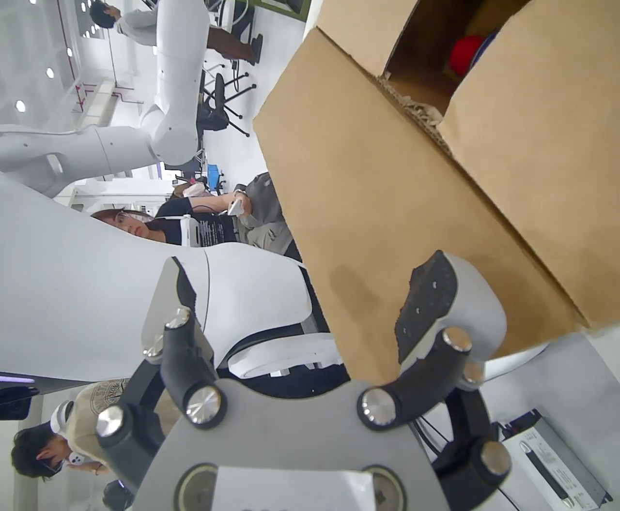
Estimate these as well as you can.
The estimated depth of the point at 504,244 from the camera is one hundred millimetres.
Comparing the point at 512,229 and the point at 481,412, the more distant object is the point at 512,229.
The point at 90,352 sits two hundred fifty-two millimetres from the camera.
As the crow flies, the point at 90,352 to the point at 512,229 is three hundred ninety-nine millimetres.
